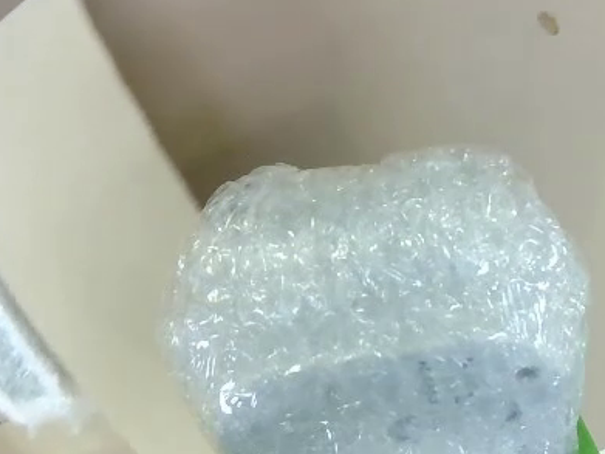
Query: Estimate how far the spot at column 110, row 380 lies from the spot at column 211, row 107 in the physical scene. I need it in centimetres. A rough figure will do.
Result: Approx. 17 cm.
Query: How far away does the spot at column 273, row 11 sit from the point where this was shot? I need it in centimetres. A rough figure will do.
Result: Approx. 32 cm.
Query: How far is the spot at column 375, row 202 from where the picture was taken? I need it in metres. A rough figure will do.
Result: Approx. 0.10 m.
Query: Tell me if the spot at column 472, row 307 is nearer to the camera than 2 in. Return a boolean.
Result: False
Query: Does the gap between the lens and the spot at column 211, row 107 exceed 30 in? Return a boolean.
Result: False
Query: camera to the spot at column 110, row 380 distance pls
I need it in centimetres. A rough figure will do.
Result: Approx. 28 cm.
